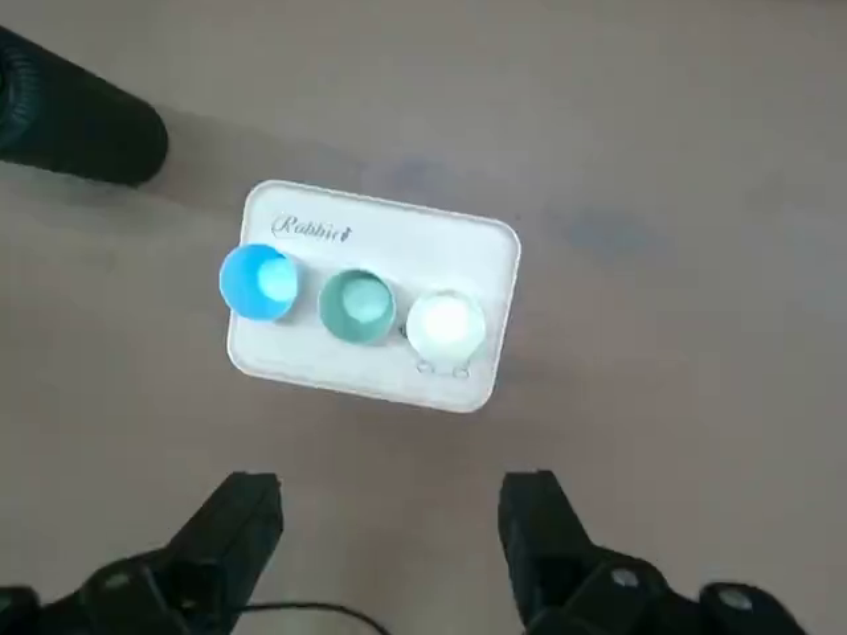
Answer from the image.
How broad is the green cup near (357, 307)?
roughly 8.1 centimetres
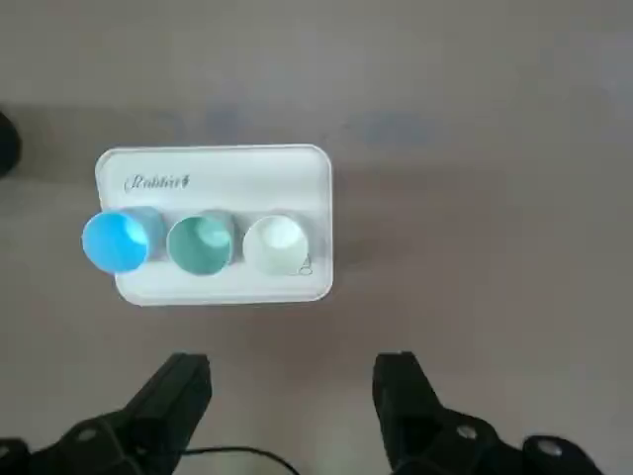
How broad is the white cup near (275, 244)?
roughly 8.9 centimetres
